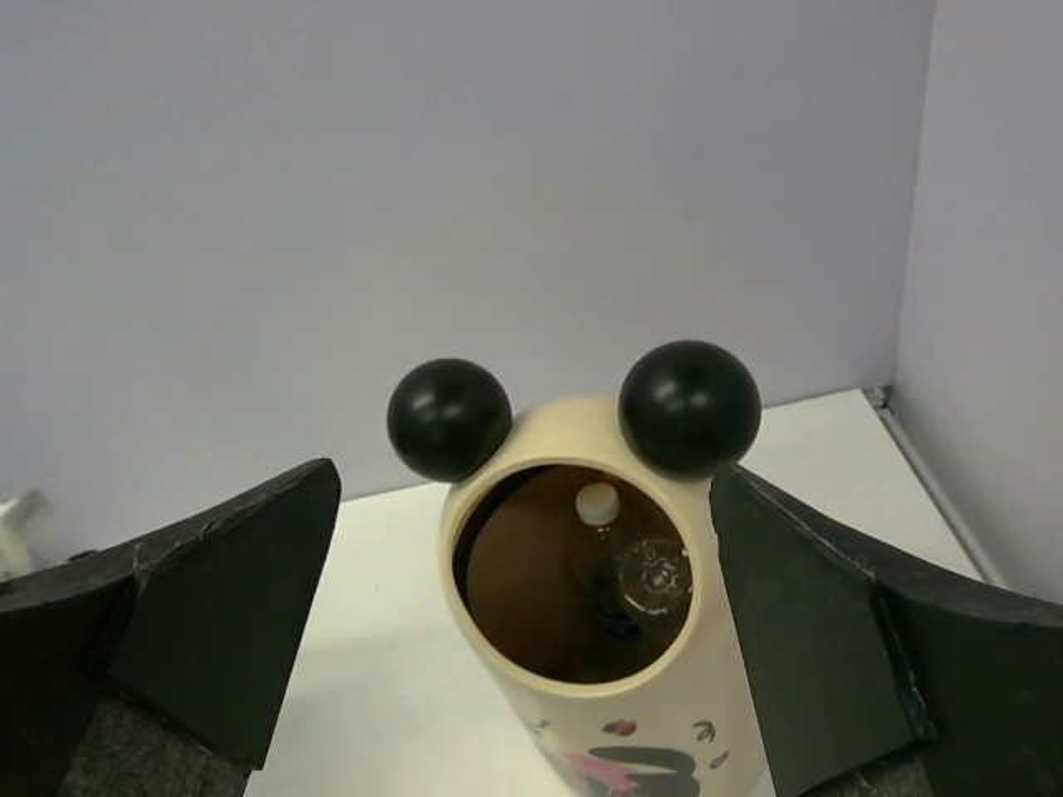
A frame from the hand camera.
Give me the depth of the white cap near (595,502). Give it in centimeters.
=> About 47.0 cm.
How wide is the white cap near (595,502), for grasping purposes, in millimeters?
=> About 30 mm.
